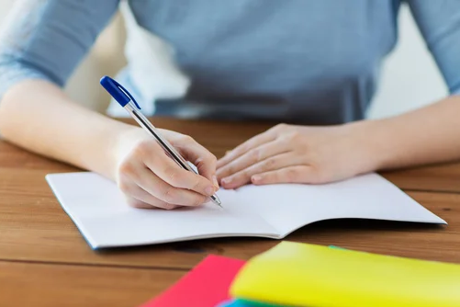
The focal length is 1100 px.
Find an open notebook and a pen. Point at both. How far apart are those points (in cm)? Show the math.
Open notebook: at (234, 216), depth: about 89.5 cm
Pen: at (146, 123), depth: about 89.0 cm
Gap across the image: about 10.4 cm
Depth gap = 89.5 - 89.0 = 0.5 cm
Straight-line distance = sqrt(gap across the image^2 + depth gap^2) = sqrt(10.4^2 + 0.5^2) = 10.4 cm
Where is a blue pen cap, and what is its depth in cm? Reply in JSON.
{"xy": [117, 91], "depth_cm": 87.5}
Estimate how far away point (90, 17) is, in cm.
124.3
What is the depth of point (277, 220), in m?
0.89
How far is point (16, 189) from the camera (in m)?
0.96
